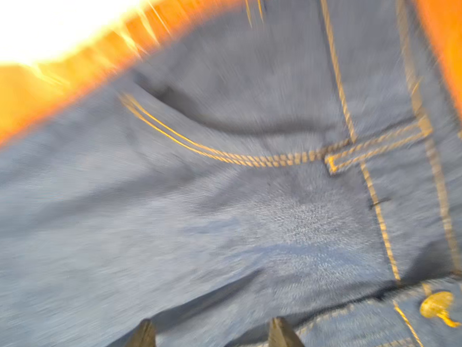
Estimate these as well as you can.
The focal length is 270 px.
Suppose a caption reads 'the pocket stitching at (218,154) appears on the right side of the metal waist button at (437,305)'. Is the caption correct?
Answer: no
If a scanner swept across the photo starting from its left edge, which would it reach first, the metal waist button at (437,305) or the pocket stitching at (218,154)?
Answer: the pocket stitching
